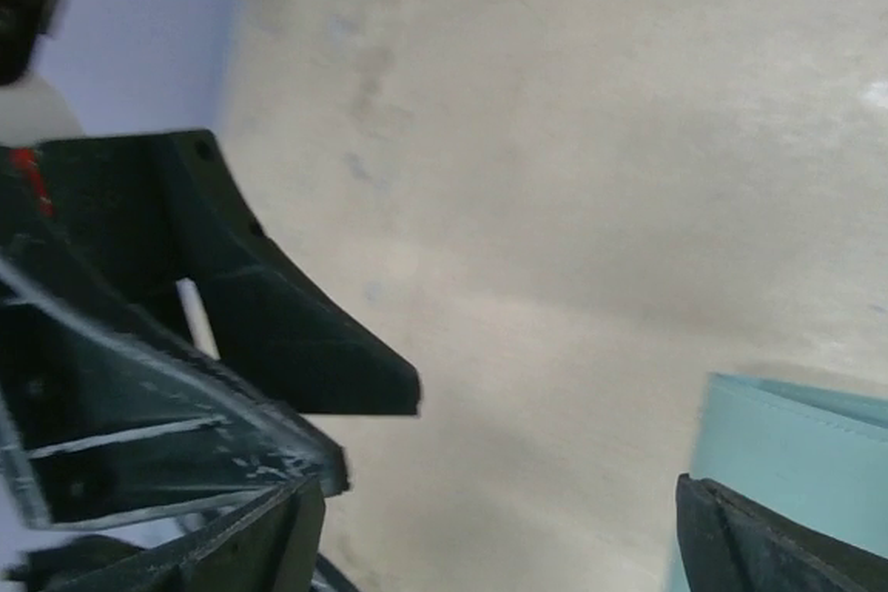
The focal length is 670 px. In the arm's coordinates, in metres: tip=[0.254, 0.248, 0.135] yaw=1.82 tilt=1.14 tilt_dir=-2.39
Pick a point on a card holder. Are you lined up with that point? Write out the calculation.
Card holder: at (830, 454)
Going straight down, the gripper lands at: (755, 489)
Error right in the image ≈ 0.026 m
Error up in the image ≈ 0.011 m
Image right, in the arm's axes = (cos(yaw), sin(yaw)) = (cos(1.82), sin(1.82)) = (-0.247, 0.969)
Image up, in the arm's axes = (-sin(yaw), cos(yaw)) = (-0.969, -0.247)
Move = error right × image right + error up × image up = 0.026 × (-0.247, 0.969) + 0.011 × (-0.969, -0.247) = (-0.017, 0.022) m
New position = tip + move = (0.254, 0.248) + (-0.017, 0.022) = (0.237, 0.270) m
Distance to move = √((-0.017)² + 0.022²) = 0.028 m
Lined up (within 0.02 m)? 0.028 ≥ 0.02, so no
